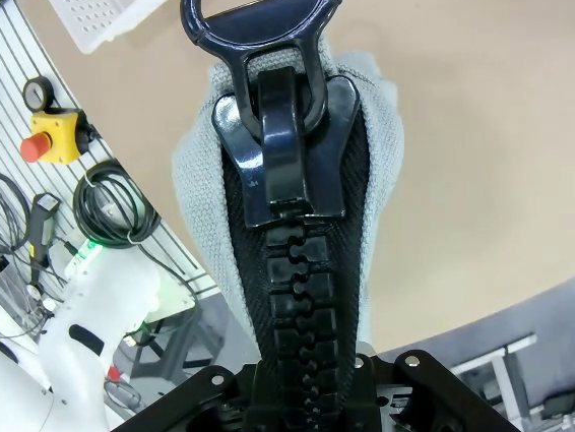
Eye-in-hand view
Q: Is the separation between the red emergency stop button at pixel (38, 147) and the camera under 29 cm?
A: No.
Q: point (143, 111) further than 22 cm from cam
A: Yes.
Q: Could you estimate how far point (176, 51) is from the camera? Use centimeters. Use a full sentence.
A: The range from the camera to point (176, 51) is 31.1 cm.
